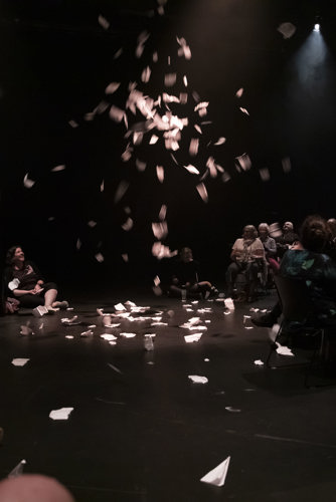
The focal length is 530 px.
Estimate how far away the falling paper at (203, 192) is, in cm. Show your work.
Endpoints: (198, 183), (207, 201)
Actual size ≈ 38.4 cm
Apparent size = √((207 − 198)² + (201 − 183)²) = 20 px
Depth = focal length × actual size / apparent size = 530 × 38.4 / 20 = 1017.6 cm
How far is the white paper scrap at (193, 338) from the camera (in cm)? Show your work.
Endpoints: (183, 338), (202, 334)
Actual size ≈ 17.5 cm
Apparent size = √((202 − 183)² + (338 − 334)²) = 19 px
Depth = focal length × actual size / apparent size = 530 × 17.5 / 19 = 488.2 cm
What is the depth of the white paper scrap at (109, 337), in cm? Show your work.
Endpoints: (100, 335), (116, 338)
Actual size ≈ 16.0 cm
Apparent size = √((116 − 100)² + (338 − 335)²) = 16 px
Depth = focal length × actual size / apparent size = 530 × 16.0 / 16 = 530.0 cm
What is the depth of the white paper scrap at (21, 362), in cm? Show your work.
Endpoints: (11, 361), (28, 361)
Actual size ≈ 13.2 cm
Apparent size = 28 − 11 = 17 px
Depth = focal length × actual size / apparent size = 530 × 13.2 / 17 = 411.5 cm
